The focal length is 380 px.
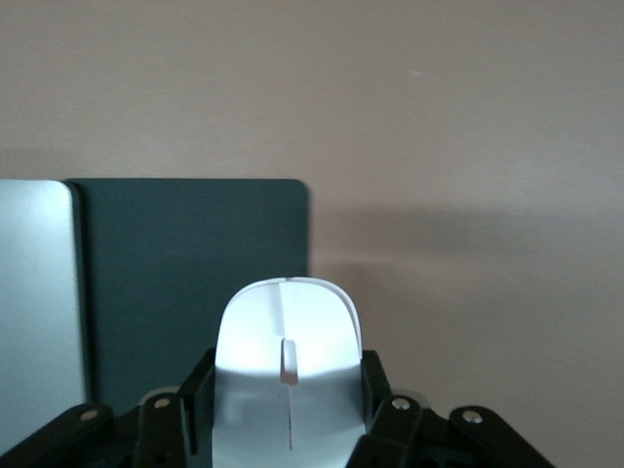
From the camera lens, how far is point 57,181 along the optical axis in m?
0.230

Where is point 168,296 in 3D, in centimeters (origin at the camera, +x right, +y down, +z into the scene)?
(-9.7, 3.9, 24.8)

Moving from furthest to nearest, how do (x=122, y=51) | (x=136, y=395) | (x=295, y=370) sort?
(x=136, y=395)
(x=122, y=51)
(x=295, y=370)

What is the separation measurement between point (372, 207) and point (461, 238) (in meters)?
0.063

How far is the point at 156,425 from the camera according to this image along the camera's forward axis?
4.02 inches

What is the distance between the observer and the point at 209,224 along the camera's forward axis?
24.4cm

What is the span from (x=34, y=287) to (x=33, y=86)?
4.99 inches

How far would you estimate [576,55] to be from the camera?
0.239 meters

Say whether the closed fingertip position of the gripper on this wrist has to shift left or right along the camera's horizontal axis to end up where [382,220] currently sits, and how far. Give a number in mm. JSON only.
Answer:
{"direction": "right", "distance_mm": 54}

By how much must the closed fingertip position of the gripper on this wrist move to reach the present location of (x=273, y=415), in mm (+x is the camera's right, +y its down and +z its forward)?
(-4, -2, -37)

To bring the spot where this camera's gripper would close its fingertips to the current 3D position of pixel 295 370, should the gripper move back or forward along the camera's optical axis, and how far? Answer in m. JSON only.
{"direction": "back", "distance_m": 0.035}

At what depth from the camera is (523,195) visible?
246 millimetres

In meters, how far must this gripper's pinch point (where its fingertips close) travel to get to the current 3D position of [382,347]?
0.107

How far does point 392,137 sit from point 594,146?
0.435ft

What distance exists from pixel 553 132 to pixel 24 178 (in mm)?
342

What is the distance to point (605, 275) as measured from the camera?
25.3 cm

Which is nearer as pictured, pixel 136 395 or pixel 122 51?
pixel 122 51

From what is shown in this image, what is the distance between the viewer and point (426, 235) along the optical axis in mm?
248

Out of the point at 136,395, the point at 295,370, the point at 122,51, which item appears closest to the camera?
the point at 295,370

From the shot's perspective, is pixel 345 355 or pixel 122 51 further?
pixel 122 51

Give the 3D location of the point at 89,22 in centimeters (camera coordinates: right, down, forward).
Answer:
(-14.0, -13.3, 23.2)

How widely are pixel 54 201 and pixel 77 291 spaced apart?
0.058 meters

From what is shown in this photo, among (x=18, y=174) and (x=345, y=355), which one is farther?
(x=18, y=174)

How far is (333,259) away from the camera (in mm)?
248

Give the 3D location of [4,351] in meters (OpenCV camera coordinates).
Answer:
(-0.202, 0.074, 0.244)

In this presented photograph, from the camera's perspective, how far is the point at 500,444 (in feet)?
0.312

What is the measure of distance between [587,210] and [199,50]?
0.892ft
